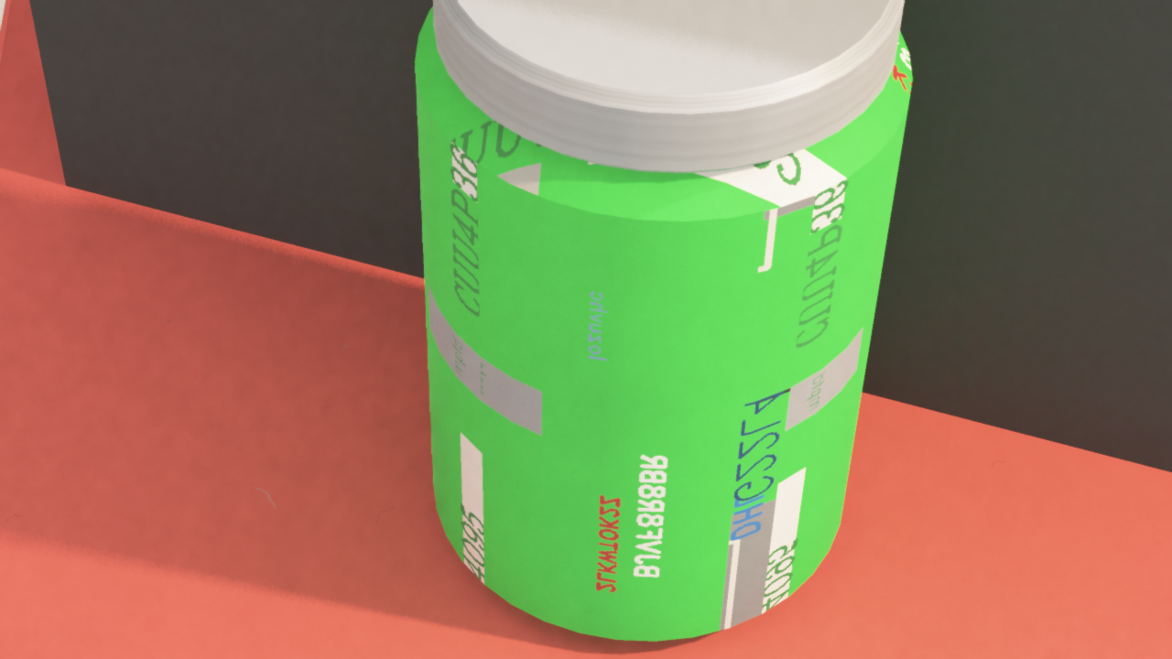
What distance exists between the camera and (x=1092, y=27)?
36.8 centimetres

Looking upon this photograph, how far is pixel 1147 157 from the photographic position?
382 millimetres

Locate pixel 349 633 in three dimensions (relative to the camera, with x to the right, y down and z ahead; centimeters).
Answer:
(-4.4, 5.7, 39.8)

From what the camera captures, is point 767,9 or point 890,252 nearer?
point 767,9

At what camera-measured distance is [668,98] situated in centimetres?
30.8

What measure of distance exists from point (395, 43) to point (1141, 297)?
15.4cm

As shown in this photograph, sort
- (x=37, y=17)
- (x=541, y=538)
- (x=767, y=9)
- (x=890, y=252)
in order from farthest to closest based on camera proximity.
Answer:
1. (x=37, y=17)
2. (x=890, y=252)
3. (x=541, y=538)
4. (x=767, y=9)

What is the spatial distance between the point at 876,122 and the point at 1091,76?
0.062 m

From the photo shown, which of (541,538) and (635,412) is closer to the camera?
(635,412)

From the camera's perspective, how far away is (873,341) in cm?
43.5

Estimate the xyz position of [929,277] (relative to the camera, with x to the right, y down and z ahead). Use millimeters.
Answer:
(68, -10, 419)

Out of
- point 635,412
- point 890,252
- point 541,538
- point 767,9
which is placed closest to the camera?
point 767,9

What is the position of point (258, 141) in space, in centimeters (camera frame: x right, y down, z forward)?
(-7.1, -4.1, 45.7)

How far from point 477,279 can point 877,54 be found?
0.243 ft

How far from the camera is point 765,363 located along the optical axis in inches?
13.61

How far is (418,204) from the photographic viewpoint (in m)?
0.453

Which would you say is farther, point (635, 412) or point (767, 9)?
point (635, 412)

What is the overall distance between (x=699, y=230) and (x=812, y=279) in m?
0.027

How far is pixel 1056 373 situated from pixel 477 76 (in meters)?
0.158

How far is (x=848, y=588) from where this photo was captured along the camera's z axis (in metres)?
0.408

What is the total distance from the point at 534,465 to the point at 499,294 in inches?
1.47

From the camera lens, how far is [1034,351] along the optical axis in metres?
0.423

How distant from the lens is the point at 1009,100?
0.384 m
